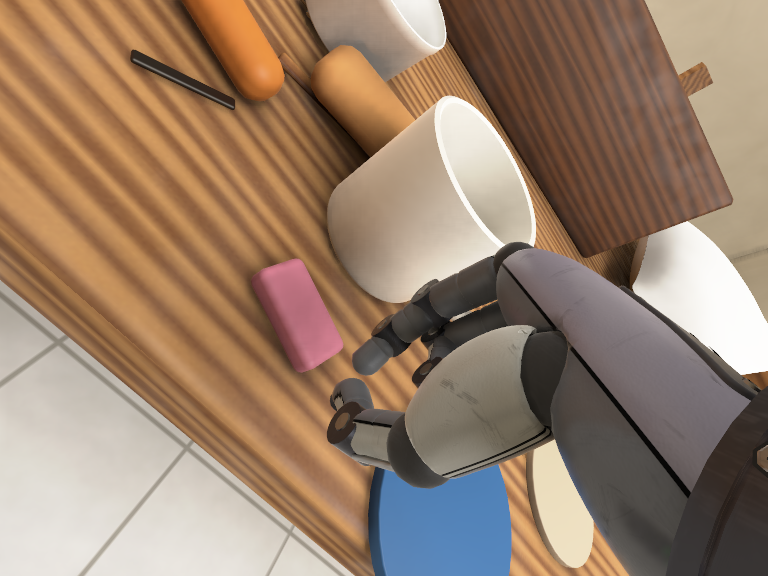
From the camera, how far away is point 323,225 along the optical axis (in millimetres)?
230

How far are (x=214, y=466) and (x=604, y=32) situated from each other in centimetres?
94.4

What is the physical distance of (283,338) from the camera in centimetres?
17.9

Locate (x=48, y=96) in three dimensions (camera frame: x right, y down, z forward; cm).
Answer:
(-12.5, -7.1, 14.9)

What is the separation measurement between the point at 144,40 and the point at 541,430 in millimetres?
229

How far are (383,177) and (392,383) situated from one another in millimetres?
113

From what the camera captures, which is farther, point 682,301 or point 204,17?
point 682,301

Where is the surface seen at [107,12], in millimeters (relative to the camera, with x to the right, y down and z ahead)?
(-123, -122, 178)

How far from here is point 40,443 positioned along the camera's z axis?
64.6cm

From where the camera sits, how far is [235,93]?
21.6 centimetres

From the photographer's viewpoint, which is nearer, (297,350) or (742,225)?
(297,350)

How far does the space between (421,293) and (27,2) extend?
0.621 ft

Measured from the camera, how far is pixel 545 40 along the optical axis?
1.486 ft

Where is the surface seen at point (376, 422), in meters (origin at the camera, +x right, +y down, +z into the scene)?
(-0.002, 0.037, 0.109)

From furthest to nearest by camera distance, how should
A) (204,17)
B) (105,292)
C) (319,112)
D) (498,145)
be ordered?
1. (319,112)
2. (498,145)
3. (204,17)
4. (105,292)

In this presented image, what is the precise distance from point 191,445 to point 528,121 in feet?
2.71

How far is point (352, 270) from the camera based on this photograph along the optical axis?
8.79 inches

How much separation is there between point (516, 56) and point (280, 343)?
0.46 meters

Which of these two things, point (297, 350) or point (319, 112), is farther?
point (319, 112)

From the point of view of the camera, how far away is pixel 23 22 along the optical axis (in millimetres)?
152

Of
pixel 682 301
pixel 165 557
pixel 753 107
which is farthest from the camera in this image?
pixel 753 107

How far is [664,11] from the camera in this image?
2264 millimetres

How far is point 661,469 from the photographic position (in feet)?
0.17
